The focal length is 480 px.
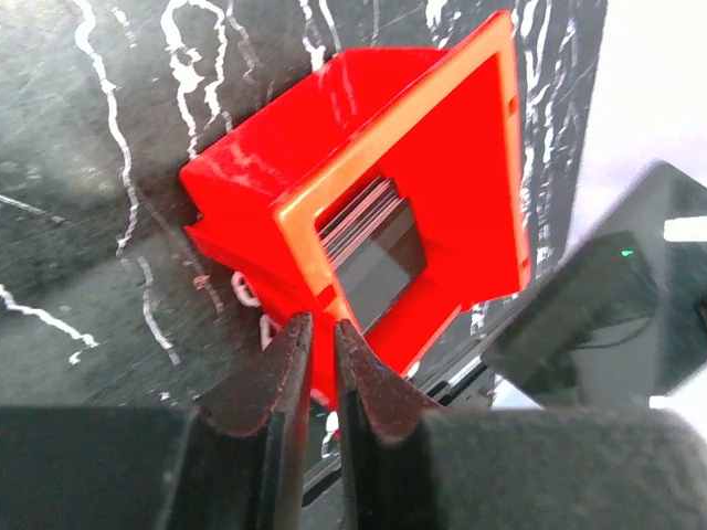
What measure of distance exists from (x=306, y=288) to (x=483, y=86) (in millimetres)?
108

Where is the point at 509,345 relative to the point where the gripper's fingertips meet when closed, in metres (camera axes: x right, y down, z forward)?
(0.063, 0.008, 0.016)

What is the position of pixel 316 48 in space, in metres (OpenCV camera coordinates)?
(-0.016, -0.096, 0.210)

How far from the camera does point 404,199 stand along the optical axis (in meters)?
0.26

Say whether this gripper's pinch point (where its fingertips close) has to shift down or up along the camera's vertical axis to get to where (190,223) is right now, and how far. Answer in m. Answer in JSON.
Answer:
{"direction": "up", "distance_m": 0.036}

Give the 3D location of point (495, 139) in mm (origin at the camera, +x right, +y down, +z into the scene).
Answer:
(59, -52, 202)

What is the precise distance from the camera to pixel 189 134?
17.9cm

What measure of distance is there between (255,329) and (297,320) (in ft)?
0.33

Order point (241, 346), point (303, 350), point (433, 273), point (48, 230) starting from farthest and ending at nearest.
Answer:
point (433, 273) → point (241, 346) → point (48, 230) → point (303, 350)

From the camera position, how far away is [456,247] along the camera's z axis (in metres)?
0.27

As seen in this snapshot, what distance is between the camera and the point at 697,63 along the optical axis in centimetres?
41.0

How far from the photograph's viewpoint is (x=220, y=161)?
0.17 m

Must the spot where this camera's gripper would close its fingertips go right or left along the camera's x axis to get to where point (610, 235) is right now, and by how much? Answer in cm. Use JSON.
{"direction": "right", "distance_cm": 8.9}

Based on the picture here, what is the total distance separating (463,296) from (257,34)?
0.584 ft

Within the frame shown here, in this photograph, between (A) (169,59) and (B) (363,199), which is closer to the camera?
(A) (169,59)

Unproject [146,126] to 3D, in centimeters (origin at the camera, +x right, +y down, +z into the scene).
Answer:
(-7.4, -4.9, 16.6)

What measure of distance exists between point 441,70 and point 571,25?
0.29 m

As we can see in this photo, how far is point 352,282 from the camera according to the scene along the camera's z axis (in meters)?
0.24

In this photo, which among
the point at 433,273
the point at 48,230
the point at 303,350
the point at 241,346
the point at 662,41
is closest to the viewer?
the point at 303,350

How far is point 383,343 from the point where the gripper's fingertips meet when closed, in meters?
0.13

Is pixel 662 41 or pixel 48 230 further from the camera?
pixel 662 41

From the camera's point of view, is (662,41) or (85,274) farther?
(662,41)

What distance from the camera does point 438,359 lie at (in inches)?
15.35

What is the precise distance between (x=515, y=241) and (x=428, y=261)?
0.208 ft

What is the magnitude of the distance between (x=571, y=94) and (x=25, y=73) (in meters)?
0.41

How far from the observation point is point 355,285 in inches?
9.73

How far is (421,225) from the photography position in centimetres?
27.6
